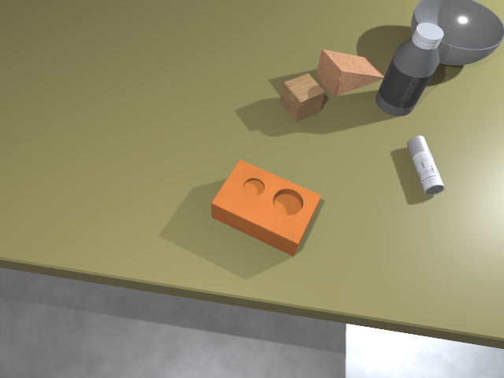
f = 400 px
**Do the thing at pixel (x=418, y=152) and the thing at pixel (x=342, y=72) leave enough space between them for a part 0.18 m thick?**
No.

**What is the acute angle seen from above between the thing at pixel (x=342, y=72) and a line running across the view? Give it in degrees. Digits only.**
27

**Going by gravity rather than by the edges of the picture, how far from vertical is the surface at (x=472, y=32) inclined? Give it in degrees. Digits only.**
41

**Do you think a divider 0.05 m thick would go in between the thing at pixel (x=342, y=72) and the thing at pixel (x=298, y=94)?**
No.

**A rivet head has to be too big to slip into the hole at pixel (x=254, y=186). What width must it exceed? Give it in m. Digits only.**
0.02

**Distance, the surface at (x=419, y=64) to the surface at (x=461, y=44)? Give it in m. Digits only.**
0.20

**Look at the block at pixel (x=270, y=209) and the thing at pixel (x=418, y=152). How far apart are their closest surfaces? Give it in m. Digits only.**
0.13

